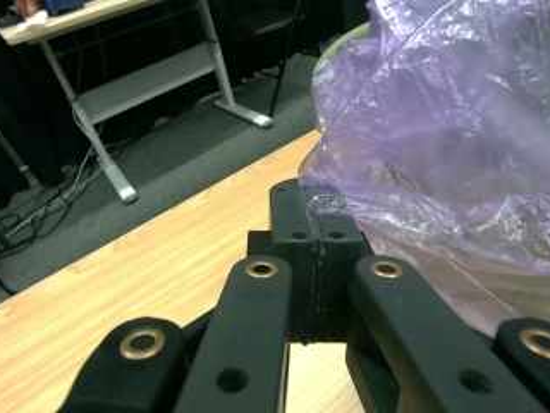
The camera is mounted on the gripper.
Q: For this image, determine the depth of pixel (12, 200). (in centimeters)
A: 178.5
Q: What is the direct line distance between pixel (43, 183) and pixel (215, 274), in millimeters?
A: 1820
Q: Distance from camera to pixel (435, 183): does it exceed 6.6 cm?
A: Yes.
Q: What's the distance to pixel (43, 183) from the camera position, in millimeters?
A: 1818
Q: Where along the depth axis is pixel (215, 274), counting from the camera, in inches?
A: 14.4
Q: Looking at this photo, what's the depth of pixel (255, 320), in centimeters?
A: 6.1
